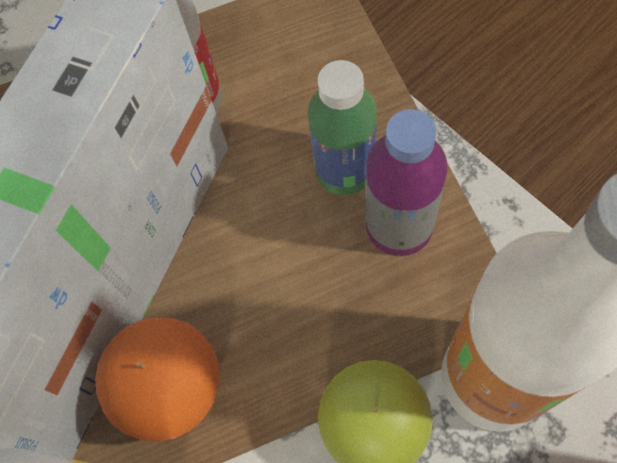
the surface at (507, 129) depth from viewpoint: 131.3 cm
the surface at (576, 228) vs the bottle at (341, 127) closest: The surface at (576, 228)
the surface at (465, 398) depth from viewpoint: 46.5 cm
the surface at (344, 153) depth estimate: 51.7 cm
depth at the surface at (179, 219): 55.8 cm
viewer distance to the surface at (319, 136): 50.7 cm
